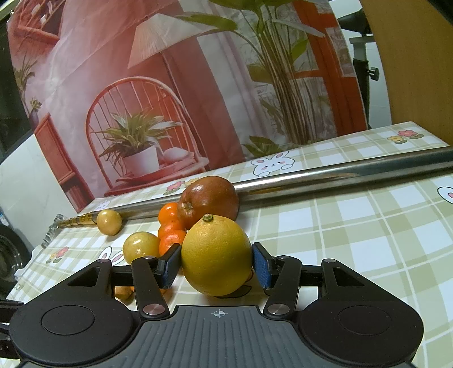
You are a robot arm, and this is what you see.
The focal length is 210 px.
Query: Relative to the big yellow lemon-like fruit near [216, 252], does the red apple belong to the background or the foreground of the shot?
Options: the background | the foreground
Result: the background
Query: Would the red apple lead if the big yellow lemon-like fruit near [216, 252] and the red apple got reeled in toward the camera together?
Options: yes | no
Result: no
